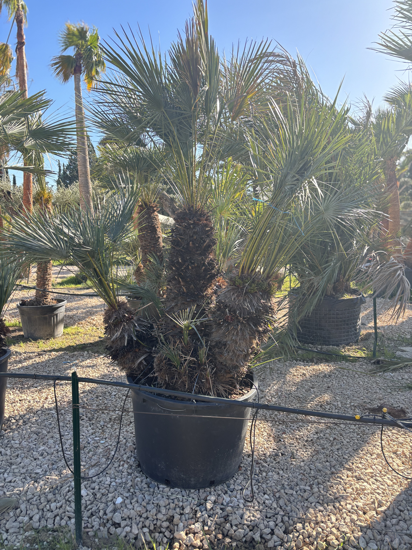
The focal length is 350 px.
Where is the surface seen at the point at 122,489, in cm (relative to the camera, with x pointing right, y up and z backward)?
(-58, -149, -244)

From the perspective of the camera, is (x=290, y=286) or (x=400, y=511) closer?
(x=400, y=511)

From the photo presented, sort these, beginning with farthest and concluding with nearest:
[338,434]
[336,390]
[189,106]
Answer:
[336,390] → [338,434] → [189,106]

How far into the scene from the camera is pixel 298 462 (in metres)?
2.78

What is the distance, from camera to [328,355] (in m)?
5.26

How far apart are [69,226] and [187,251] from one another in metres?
0.90

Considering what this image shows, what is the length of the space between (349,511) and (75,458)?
1.76 m

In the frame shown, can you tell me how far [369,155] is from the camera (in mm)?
4730

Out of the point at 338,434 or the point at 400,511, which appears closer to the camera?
the point at 400,511

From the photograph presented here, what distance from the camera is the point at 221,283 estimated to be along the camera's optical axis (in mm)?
2998

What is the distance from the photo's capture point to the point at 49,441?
9.99ft

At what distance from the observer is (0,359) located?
3023 millimetres

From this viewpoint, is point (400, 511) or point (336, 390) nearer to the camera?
point (400, 511)

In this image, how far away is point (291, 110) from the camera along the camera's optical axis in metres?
2.10

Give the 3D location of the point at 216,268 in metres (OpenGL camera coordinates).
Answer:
(0.08, 0.05, -2.67)

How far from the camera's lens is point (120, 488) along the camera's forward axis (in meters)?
2.45

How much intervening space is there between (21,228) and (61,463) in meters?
1.83

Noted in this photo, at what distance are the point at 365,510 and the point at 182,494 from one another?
3.95 ft

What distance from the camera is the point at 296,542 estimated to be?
202 cm

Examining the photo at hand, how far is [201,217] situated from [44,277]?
4.60 m

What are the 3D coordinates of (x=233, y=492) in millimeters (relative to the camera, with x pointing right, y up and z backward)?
(191, -1513, -2436)

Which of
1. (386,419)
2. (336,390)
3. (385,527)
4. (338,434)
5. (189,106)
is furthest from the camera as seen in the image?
(336,390)

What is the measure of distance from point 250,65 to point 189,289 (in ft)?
5.55
